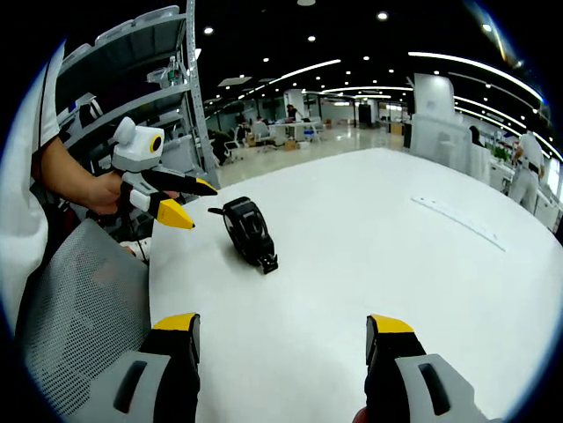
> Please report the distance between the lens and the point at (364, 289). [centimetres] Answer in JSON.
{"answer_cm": 19.9}
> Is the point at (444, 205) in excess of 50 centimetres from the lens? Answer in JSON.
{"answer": false}
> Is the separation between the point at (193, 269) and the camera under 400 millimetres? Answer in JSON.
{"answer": true}
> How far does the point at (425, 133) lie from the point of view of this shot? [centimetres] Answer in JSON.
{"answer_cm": 80.3}
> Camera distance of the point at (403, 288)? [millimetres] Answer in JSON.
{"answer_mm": 186}
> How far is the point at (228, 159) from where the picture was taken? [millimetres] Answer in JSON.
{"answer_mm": 4343}
